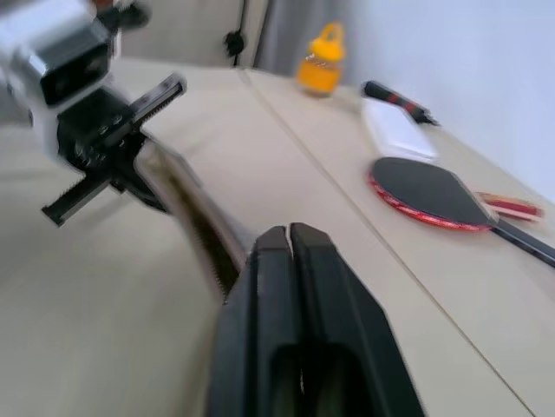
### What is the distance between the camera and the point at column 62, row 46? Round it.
The camera's distance to the point at column 62, row 46 comes out to 16 cm.

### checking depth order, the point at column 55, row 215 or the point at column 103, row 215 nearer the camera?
Between the point at column 55, row 215 and the point at column 103, row 215, the one closer to the camera is the point at column 55, row 215.

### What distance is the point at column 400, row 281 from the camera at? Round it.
The camera is separated from the point at column 400, row 281 by 29 cm.

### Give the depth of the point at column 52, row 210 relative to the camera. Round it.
The photo places the point at column 52, row 210 at a depth of 21 cm.

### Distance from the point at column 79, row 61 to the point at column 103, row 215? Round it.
In the real scene, the point at column 103, row 215 and the point at column 79, row 61 are separated by 13 cm, point to point.

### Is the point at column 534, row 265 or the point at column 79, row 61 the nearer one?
Of the point at column 79, row 61 and the point at column 534, row 265, the one nearer the lens is the point at column 79, row 61.

